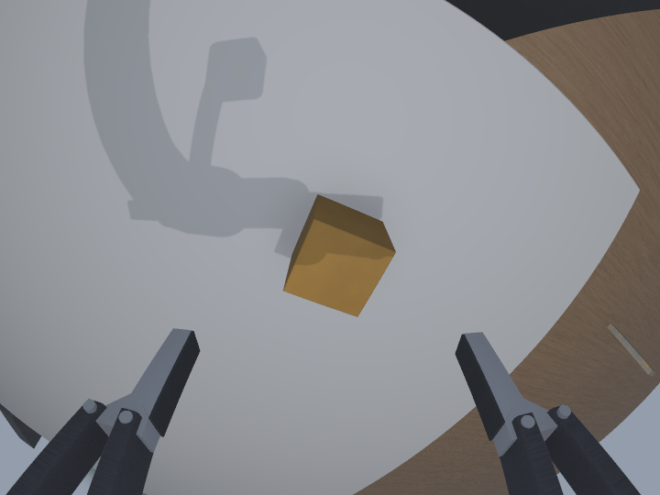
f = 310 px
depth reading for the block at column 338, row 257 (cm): 17.9
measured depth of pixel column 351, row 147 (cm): 20.2
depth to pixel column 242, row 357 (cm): 28.6
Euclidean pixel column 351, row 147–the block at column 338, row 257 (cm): 7.8
